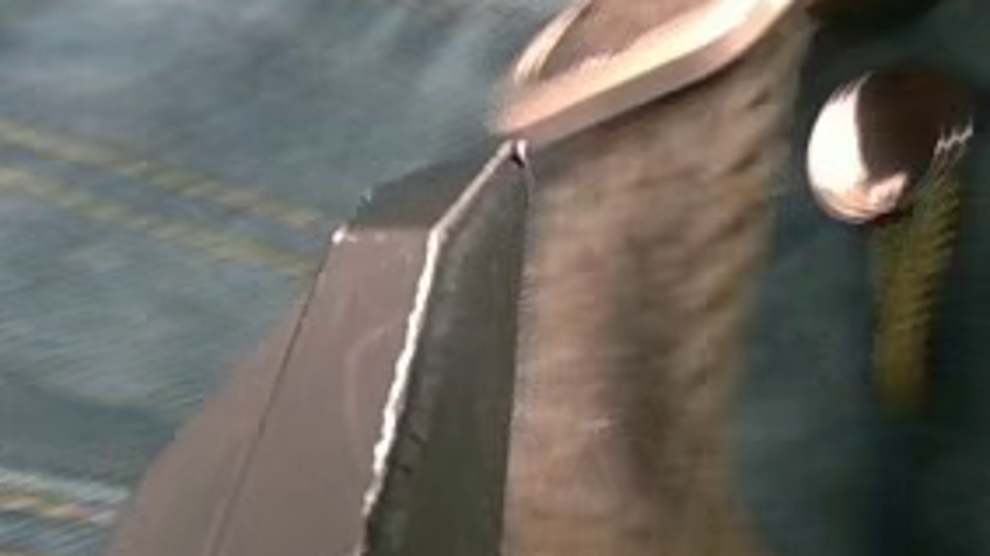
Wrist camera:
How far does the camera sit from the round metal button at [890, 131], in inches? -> about 6.1 in
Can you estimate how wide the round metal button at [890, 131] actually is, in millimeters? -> about 15 mm
